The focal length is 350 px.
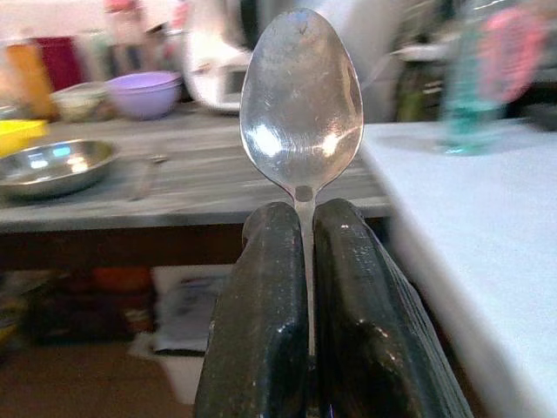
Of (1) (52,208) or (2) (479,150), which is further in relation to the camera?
(2) (479,150)

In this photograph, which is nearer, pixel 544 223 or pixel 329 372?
pixel 329 372

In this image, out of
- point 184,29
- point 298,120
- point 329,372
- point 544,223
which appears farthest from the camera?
point 184,29

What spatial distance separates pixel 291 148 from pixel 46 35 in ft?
3.553

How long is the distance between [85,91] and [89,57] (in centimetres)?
21.0

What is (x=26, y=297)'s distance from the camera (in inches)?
38.43

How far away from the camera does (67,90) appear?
0.781m

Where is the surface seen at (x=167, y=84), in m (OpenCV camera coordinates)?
(-0.226, -0.246, 0.729)

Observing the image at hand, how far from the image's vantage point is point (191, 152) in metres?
0.543

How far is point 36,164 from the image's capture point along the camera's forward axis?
1.595 ft

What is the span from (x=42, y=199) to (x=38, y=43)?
64.1 centimetres

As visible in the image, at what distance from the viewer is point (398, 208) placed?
1.246ft

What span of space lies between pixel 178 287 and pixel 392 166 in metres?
0.671

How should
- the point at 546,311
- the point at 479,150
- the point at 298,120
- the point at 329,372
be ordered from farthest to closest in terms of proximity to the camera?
the point at 479,150 → the point at 546,311 → the point at 298,120 → the point at 329,372

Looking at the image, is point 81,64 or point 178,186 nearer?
point 178,186

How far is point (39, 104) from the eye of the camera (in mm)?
759

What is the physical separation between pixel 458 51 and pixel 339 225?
48.7 centimetres

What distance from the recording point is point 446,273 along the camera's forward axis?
0.280m

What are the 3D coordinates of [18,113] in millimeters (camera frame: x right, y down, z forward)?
(-511, -177, 700)

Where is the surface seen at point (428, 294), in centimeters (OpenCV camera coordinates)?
(13.1, 7.9, 30.3)

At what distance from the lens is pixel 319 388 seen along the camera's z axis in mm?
68

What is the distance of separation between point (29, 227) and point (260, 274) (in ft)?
1.389

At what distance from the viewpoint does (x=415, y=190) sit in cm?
41.7
